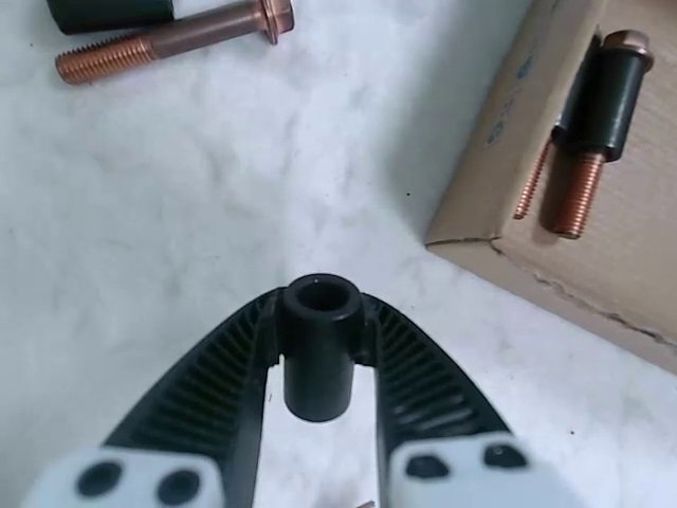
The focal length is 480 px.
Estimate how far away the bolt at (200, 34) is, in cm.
14.3
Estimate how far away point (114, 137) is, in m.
0.150
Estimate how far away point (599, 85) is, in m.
0.159
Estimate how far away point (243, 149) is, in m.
0.156
